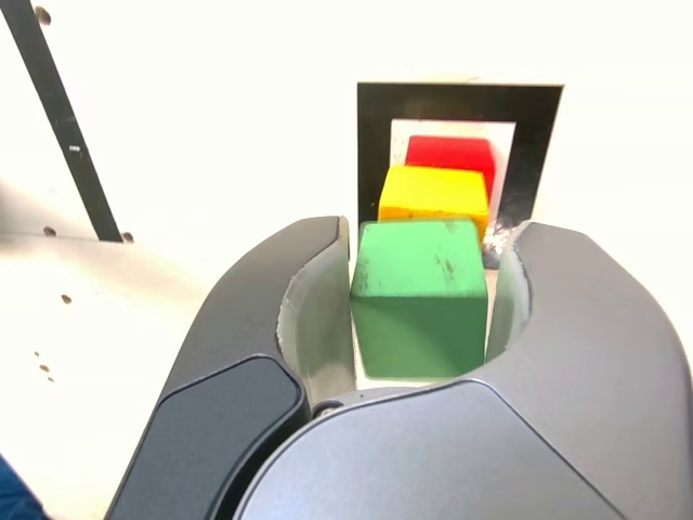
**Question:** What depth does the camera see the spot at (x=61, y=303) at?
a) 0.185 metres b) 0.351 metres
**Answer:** b

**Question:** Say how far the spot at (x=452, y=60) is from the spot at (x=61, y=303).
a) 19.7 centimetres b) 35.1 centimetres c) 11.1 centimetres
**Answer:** b

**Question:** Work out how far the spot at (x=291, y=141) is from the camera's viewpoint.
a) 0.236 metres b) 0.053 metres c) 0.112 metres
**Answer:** a

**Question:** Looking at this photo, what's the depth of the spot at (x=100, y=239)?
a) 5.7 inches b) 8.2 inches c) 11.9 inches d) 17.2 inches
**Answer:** c

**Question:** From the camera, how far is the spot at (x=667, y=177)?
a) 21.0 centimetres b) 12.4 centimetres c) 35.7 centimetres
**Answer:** a

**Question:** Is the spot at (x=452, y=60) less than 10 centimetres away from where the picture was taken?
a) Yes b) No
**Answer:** b

